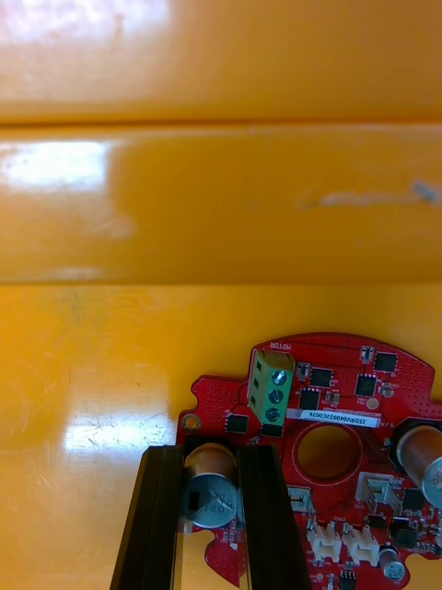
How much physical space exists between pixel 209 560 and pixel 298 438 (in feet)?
0.167

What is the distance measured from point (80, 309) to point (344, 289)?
7.6 cm

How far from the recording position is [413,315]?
102 mm

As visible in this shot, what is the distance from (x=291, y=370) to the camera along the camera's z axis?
0.091 metres

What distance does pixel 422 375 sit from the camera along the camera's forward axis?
105 mm

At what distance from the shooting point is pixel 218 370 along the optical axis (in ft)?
0.359

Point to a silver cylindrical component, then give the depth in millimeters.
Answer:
(209, 502), 91 millimeters

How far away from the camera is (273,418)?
0.093 metres

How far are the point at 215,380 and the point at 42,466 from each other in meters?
0.070

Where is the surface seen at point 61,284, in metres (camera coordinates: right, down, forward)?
(-0.044, 0.000, 0.105)

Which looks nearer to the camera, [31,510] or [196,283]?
[196,283]

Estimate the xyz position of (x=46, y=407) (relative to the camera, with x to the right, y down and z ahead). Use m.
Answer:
(-0.054, 0.039, 0.116)

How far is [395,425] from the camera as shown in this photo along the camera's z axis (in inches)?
4.23

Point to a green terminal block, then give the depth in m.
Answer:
(271, 384), 0.092 m

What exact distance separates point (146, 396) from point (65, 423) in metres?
0.030

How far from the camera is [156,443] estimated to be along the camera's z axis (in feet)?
0.388

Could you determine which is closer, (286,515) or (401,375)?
(286,515)

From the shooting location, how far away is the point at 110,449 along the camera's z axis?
119 millimetres
